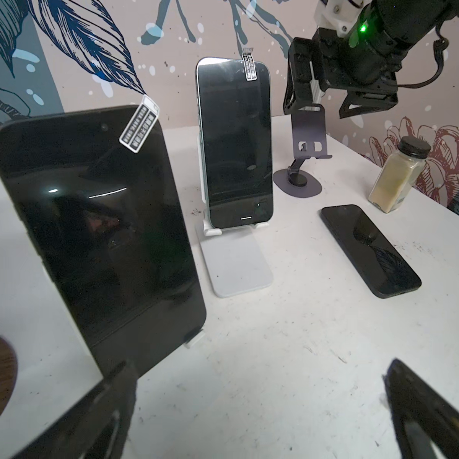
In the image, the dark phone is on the left.
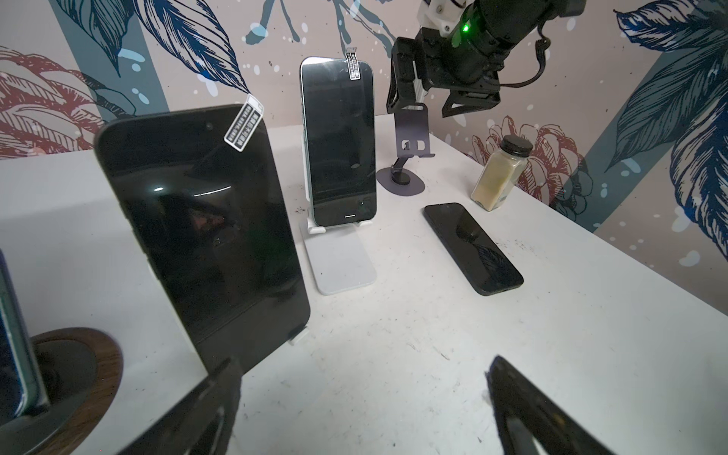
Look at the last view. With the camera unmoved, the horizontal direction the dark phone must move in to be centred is right.
